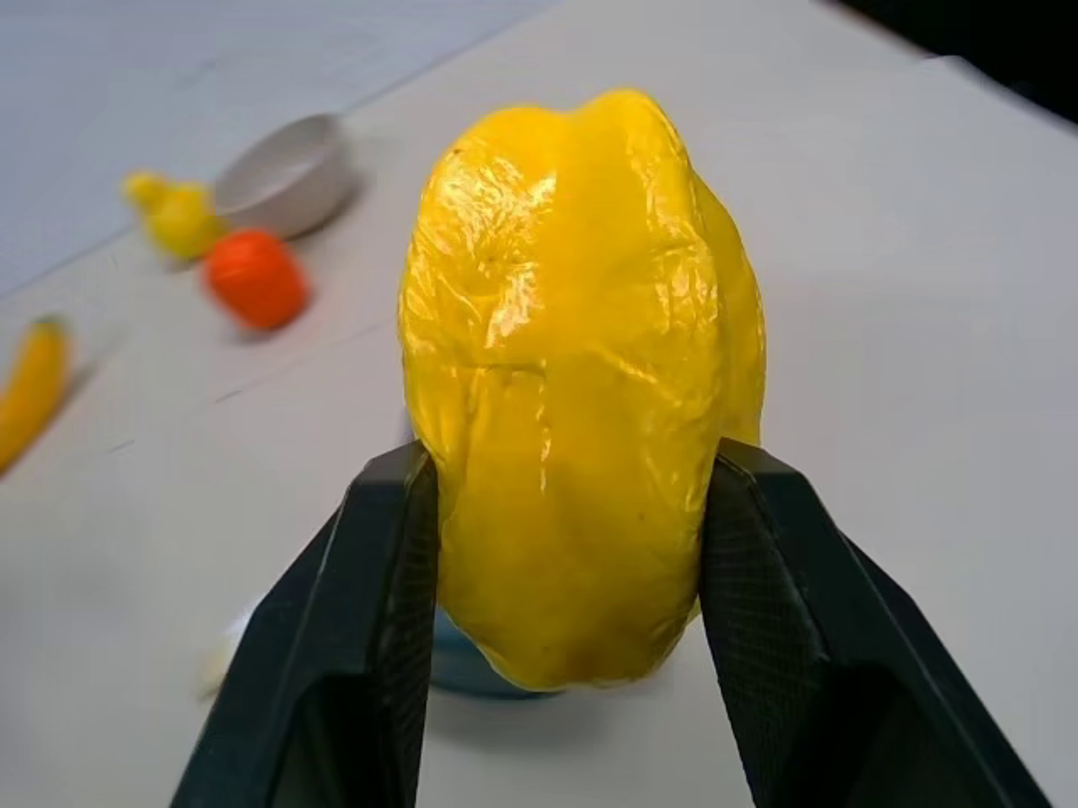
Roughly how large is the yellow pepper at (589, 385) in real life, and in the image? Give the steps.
True size ≈ 8.4 cm
Opposite edges: (546, 110), (635, 679)
Size in pixels = √((635 − 546)² + (679 − 110)²) = 576 px
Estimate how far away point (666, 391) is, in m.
0.078
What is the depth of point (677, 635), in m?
0.085
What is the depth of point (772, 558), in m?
0.065
